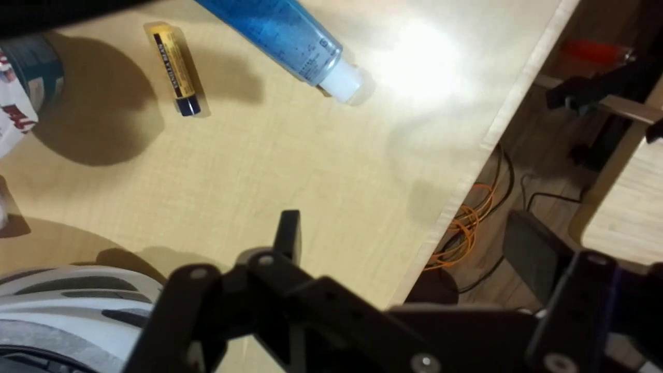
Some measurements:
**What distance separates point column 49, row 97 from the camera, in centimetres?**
approx. 26.8 cm

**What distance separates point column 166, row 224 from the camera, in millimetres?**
approx. 351 mm

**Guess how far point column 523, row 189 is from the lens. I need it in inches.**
approx. 52.5 in

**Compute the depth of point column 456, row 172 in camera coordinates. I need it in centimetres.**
approx. 38.4 cm

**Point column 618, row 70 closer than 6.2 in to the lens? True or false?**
false

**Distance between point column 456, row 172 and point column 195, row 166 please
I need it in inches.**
approx. 9.9 in

